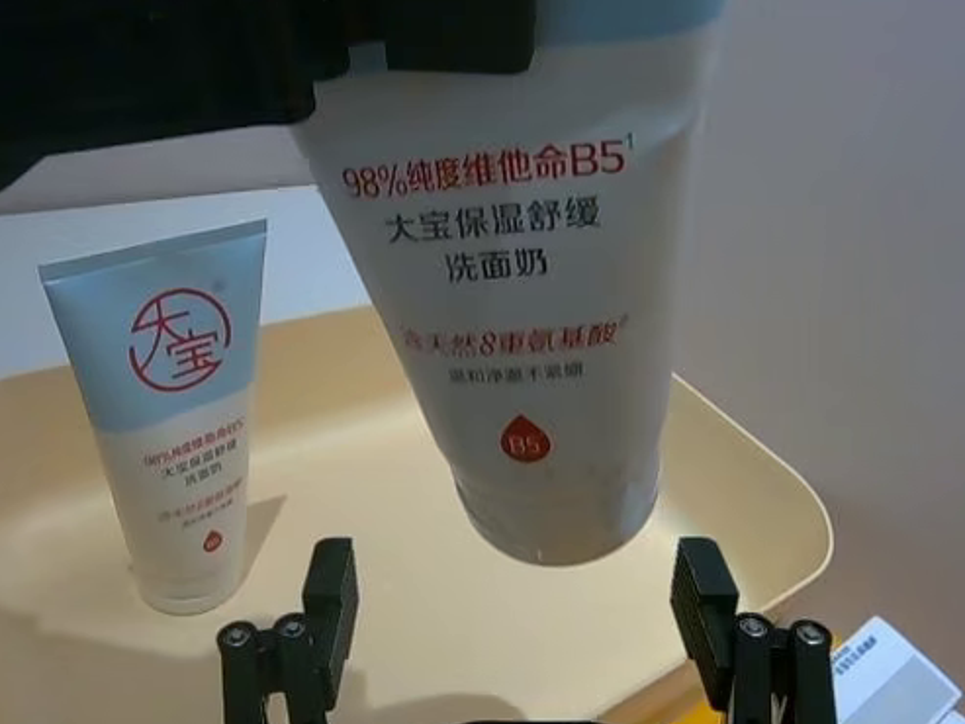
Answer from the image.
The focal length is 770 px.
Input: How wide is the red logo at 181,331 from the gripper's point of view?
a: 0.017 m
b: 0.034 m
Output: b
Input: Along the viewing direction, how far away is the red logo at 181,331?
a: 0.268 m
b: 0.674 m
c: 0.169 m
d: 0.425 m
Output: a
